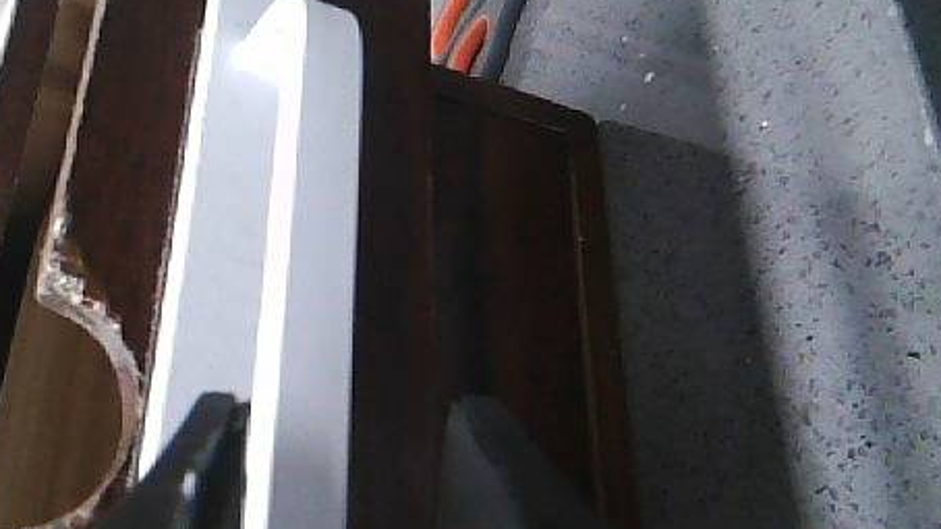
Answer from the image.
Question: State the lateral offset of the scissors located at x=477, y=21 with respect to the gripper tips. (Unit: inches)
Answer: 2.7 inches right

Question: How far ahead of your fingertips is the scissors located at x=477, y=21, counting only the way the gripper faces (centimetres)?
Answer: 38.2 centimetres

